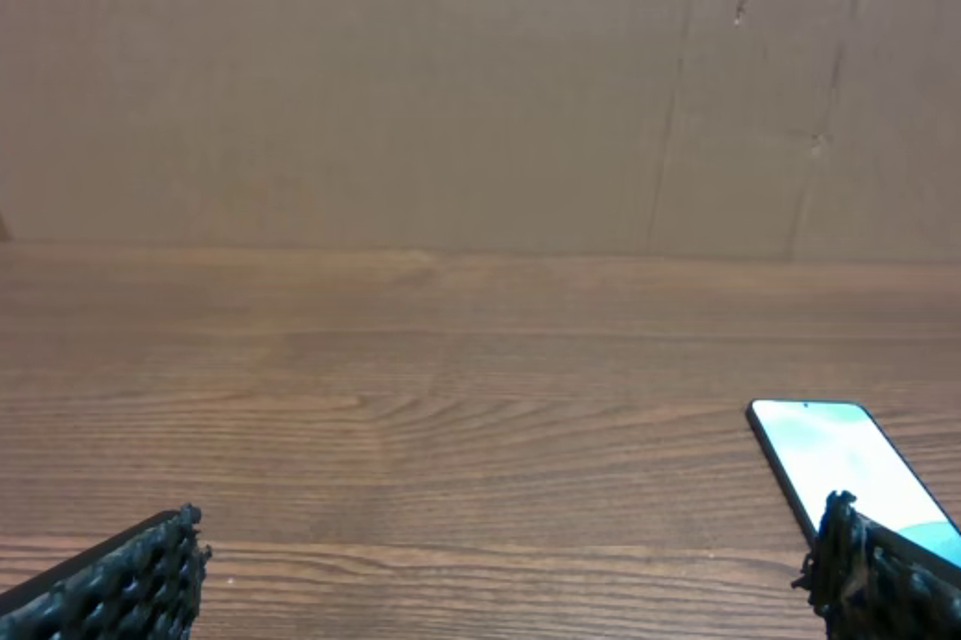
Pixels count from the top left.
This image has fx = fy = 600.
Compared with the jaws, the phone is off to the right.
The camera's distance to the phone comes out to 36cm.
